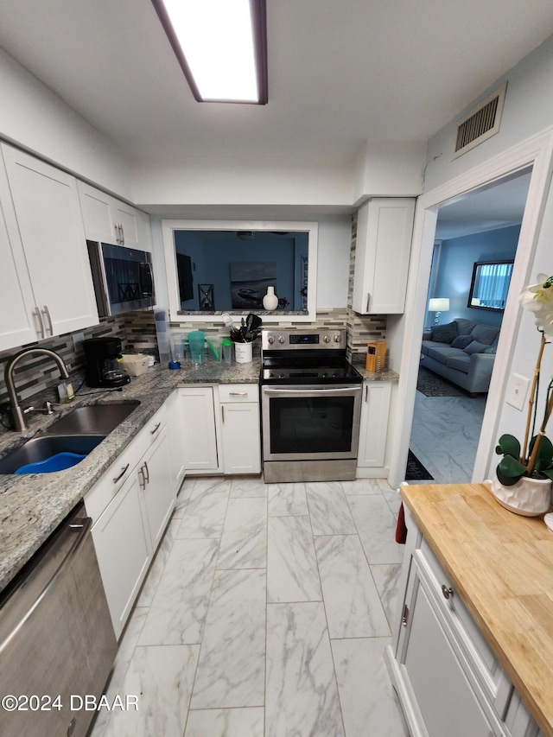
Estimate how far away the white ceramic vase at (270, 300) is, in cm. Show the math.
Edge pixels: (270, 286), (270, 311)
Actual size ≈ 23.9 cm
Apparent size = 311 − 286 = 25 px
Focal length ≈ 300 px
Depth = focal length × actual size / apparent size = 300 × 23.9 / 25 = 286.8 cm
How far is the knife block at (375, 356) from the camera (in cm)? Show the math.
Edge pixels: (377, 340), (375, 372)
Actual size ≈ 25.3 cm
Apparent size = √((377 − 375)² + (372 − 340)²) = 32 px
Depth = focal length × actual size / apparent size = 300 × 25.3 / 32 = 237.2 cm
